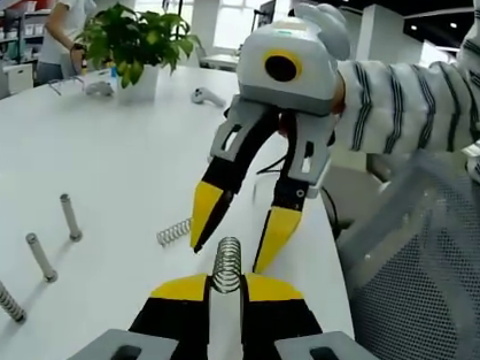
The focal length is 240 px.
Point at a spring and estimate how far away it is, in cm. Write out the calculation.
Position in the image: (230, 262)
Opposite edges: (213, 262), (242, 267)
Size in pixels = √((242 − 213)² + (267 − 262)²) = 29 px
Physical size ≈ 1.6 cm
Depth = focal length × physical size ÷ size in pixels = 240 × 1.6 ÷ 29 = 13.2 cm
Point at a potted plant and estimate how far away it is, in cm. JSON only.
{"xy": [134, 50], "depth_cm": 62.2}
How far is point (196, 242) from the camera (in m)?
0.16
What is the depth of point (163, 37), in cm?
64.3
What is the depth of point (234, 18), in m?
4.87
